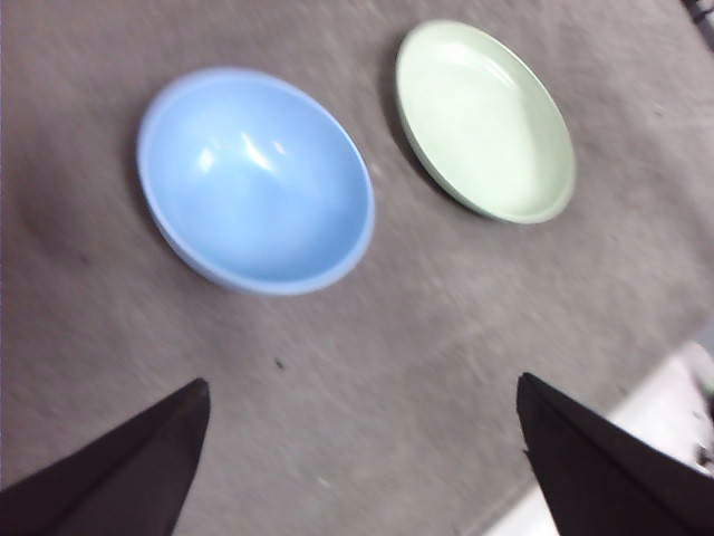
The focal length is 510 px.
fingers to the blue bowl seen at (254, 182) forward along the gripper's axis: 23 cm
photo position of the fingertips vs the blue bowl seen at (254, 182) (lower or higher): lower
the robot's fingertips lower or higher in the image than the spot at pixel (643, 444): higher
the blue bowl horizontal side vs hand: left
